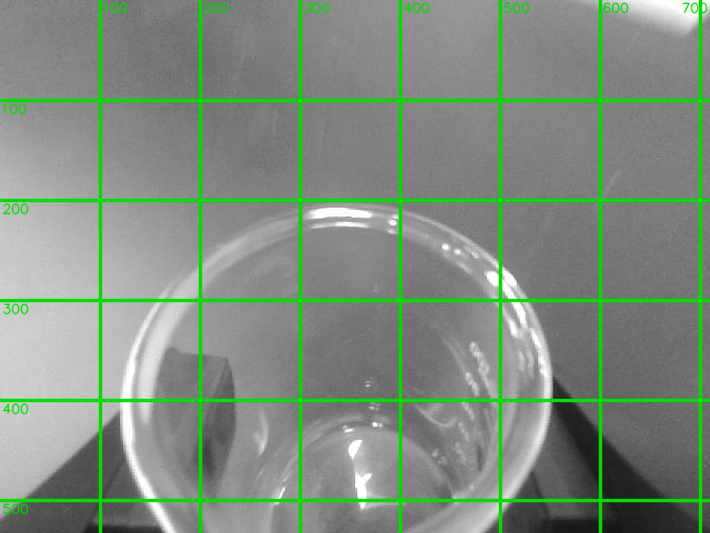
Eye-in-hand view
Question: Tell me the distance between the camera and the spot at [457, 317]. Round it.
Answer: 4 in

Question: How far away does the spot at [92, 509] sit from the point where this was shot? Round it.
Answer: 3 in

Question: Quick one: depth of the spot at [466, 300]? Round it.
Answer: 4 in

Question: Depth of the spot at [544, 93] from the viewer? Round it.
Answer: 12 in

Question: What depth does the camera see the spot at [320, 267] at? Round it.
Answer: 4 in

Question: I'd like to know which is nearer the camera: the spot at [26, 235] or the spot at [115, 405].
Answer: the spot at [115, 405]

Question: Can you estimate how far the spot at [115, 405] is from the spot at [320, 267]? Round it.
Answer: 6 in

